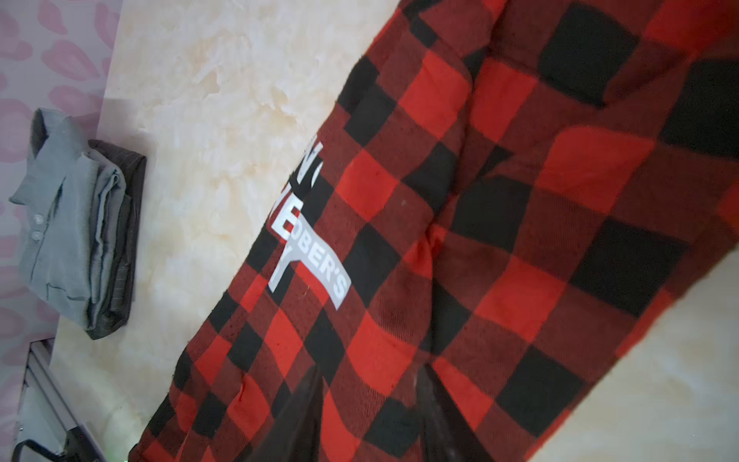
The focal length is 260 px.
Tell me which of point (430, 123) and point (341, 23) is more distant from the lens. -> Looks like point (341, 23).
the depth at point (145, 206)? -> It's 34.4 centimeters away.
What's the distance from my viewpoint to point (339, 21)? -> Close to 22.7 centimeters.
Distance between point (341, 23) and point (430, 123) please -> 14.0 centimeters or so.
Could you estimate how far point (297, 361) is from the camera? -> The camera is 20.8 centimeters from point (297, 361).
What's the distance between point (297, 361) and point (145, 206)? -> roughly 30.3 centimeters
Can you estimate how far point (339, 21) is from point (451, 205)? -> approx 18.6 centimeters
Compare point (236, 418) with point (451, 205): which one is closer to the camera? -> The closer one is point (451, 205).
